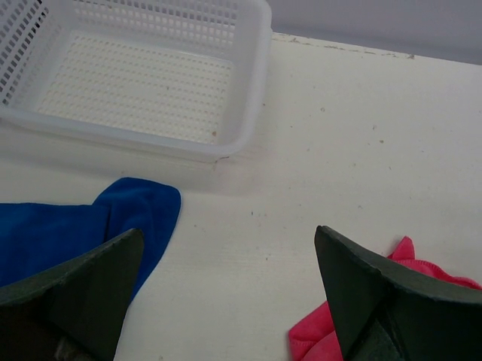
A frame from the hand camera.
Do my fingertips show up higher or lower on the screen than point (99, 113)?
lower

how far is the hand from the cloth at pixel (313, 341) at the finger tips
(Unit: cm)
~26.8 cm

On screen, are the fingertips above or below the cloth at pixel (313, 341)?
above

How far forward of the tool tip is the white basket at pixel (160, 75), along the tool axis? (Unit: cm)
~35.4 cm

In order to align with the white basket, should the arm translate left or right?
left

